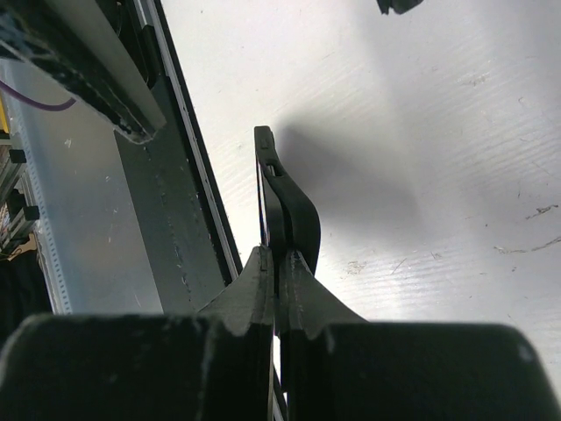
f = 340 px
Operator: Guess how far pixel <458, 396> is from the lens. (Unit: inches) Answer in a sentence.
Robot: Looking through the camera, pixel <458, 396> is about 1.2 inches away.
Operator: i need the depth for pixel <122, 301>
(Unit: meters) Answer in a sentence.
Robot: Seen from the camera, pixel <122, 301> lies at a depth of 0.491 meters.
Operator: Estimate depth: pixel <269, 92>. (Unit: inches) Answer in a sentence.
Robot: Pixel <269, 92> appears at a camera distance of 10.9 inches.
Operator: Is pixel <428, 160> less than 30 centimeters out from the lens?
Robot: Yes.
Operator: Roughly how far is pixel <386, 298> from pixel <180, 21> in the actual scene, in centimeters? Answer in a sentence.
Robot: A string stretched from pixel <386, 298> to pixel <180, 21> would measure 31.8 centimeters.
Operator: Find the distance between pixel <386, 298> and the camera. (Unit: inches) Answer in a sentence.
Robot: Pixel <386, 298> lies at roughly 9.2 inches from the camera.
